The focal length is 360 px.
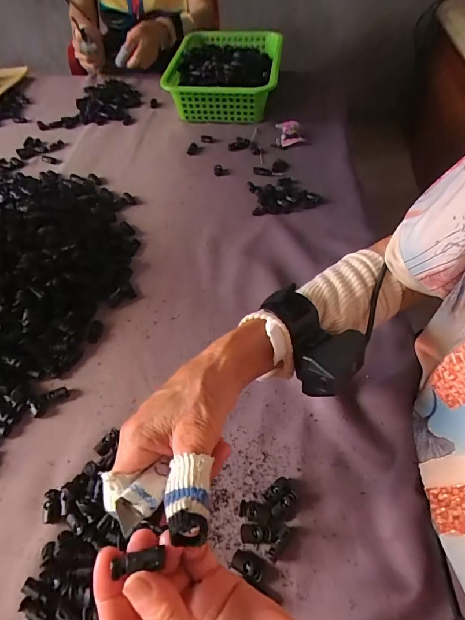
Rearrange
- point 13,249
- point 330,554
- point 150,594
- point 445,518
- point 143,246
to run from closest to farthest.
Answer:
point 150,594
point 445,518
point 330,554
point 13,249
point 143,246

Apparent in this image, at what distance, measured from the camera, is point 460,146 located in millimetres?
1366

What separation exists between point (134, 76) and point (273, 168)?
1.540 ft

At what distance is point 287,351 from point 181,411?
0.103 meters

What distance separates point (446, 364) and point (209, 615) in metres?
0.227

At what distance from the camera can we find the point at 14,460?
352 mm

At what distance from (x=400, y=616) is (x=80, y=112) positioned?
939mm

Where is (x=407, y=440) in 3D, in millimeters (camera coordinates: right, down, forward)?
(161, 121, 327)

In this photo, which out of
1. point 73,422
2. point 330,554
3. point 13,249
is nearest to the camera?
point 330,554

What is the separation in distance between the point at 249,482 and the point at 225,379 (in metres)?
0.146

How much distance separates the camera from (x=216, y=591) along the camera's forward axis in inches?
7.99

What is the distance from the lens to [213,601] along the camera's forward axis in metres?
0.200

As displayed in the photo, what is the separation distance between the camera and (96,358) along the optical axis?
417mm

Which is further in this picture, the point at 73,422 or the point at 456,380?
the point at 73,422

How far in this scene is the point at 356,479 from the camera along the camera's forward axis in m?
0.331

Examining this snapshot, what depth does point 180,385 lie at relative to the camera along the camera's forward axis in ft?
0.768

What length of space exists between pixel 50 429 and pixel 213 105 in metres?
0.621

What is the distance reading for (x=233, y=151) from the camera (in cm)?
67.0

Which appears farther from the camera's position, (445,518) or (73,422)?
(73,422)

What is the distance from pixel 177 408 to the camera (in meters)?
0.222

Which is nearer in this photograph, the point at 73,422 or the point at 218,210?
the point at 73,422

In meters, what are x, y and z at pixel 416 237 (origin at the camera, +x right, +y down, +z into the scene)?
(0.152, -0.060, 0.294)

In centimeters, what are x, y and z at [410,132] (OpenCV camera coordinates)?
(65.8, -65.8, 131.6)
